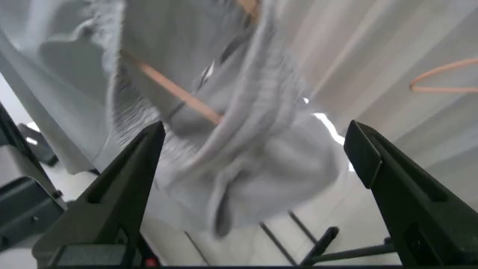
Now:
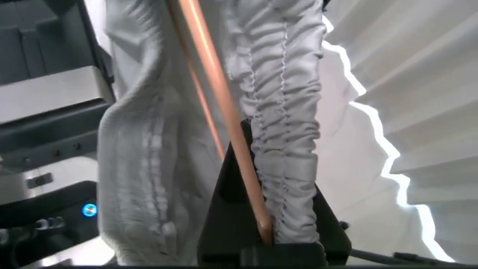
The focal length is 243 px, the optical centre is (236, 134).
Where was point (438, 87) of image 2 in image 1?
[366, 80]
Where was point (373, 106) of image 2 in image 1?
[321, 111]
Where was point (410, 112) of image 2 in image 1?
[352, 107]
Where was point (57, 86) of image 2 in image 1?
out of view
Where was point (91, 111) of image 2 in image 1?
[15, 194]
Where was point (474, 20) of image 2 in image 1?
[369, 21]
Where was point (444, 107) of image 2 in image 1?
[377, 95]
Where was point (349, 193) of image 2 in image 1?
[328, 197]
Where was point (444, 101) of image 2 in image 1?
[374, 89]
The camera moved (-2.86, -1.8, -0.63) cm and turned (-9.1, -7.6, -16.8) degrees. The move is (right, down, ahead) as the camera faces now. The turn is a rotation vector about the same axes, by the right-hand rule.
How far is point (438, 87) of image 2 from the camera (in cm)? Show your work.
Match in image 1: (366, 80)
Lens distortion: small
With the camera's turn undone = (366, 80) rotated by (9.1, 7.6, 16.8) degrees = (435, 83)
Parallax in y = 83 - 87 = -4 px, too small to triangulate
Estimated depth ~ 102.6 cm
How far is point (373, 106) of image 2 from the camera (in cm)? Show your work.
Match in image 1: (321, 111)
Lens distortion: small
With the camera's turn undone = (321, 111) rotated by (9.1, 7.6, 16.8) degrees = (370, 102)
Parallax in y = 102 - 106 = -4 px, too small to triangulate
Estimated depth ~ 132.8 cm
